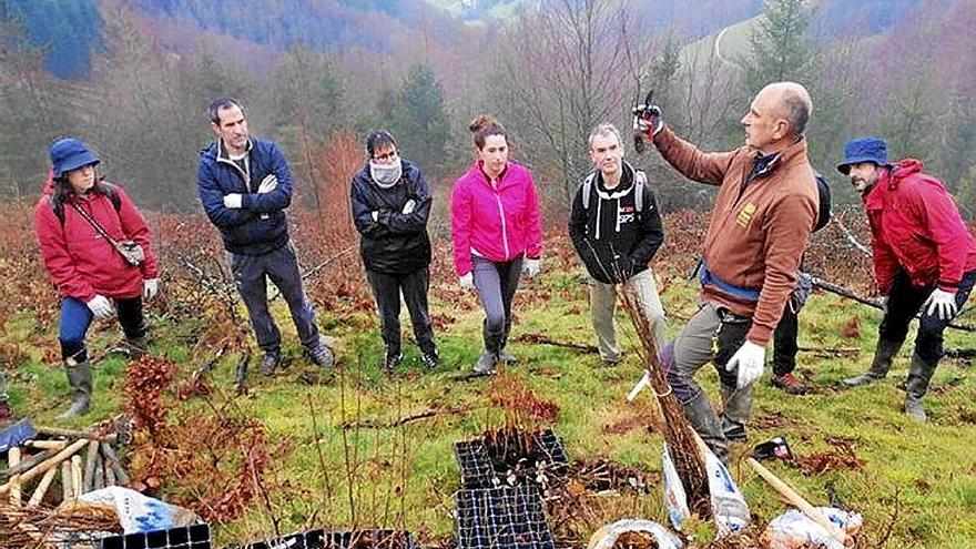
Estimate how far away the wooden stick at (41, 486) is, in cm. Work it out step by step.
Endpoints: (55, 465), (31, 506)
True size ≈ 25.3 cm
Apparent size = sqrt((55 - 31)^2 + (506 - 465)^2) = 48 px
Focal length ≈ 650 px
Depth = focal length * true size / apparent size = 650 * 25.3 / 48 = 342.6 cm
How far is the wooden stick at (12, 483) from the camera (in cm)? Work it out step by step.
Endpoints: (16, 446), (15, 505)
True size ≈ 31.0 cm
Apparent size = sqrt((16 - 15)^2 + (505 - 446)^2) = 59 px
Depth = focal length * true size / apparent size = 650 * 31.0 / 59 = 341.5 cm
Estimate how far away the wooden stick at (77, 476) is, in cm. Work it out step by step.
Endpoints: (75, 454), (78, 497)
True size ≈ 23.6 cm
Apparent size = sqrt((78 - 75)^2 + (497 - 454)^2) = 43 px
Depth = focal length * true size / apparent size = 650 * 23.6 / 43 = 356.7 cm
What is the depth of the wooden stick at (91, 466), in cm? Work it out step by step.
Endpoints: (96, 440), (88, 492)
True size ≈ 29.7 cm
Apparent size = sqrt((96 - 88)^2 + (492 - 440)^2) = 53 px
Depth = focal length * true size / apparent size = 650 * 29.7 / 53 = 364.2 cm
